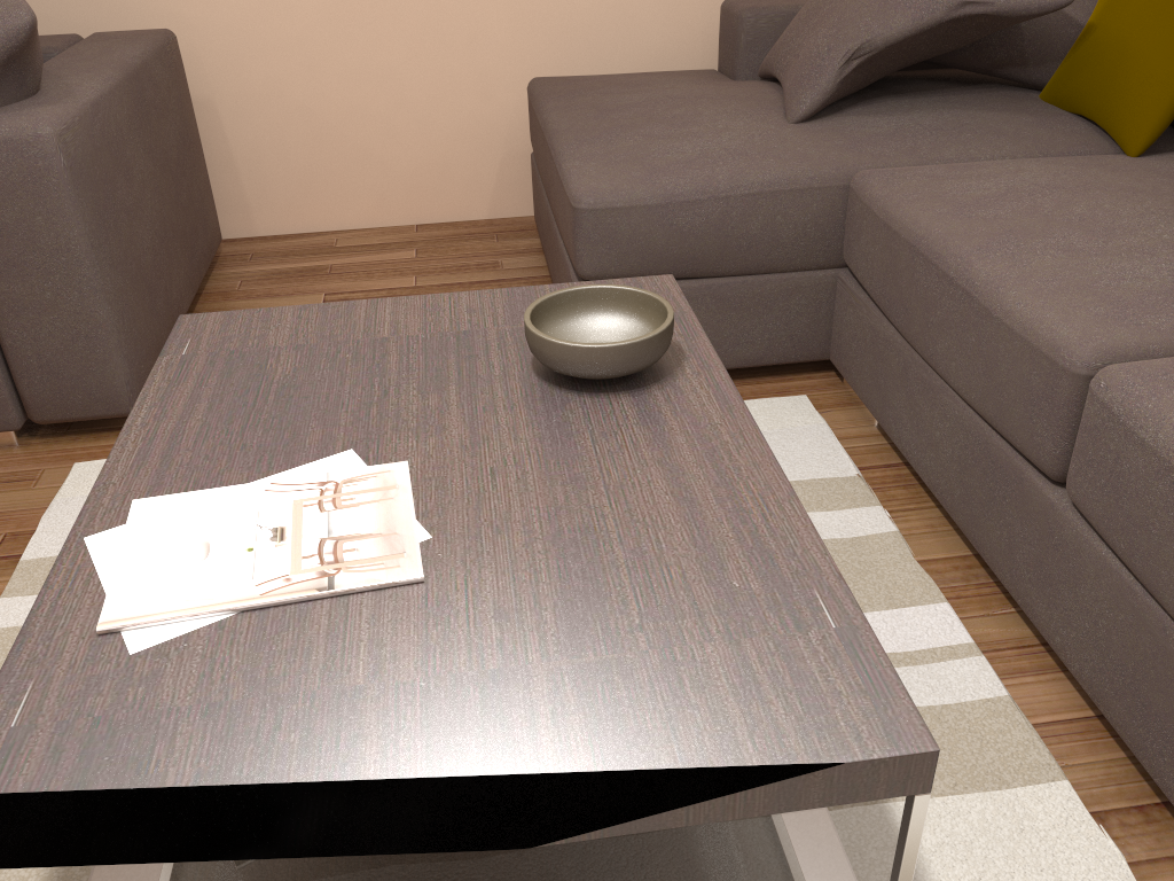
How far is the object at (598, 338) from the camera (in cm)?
150.4
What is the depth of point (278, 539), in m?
1.169
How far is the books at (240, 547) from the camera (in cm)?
116.4
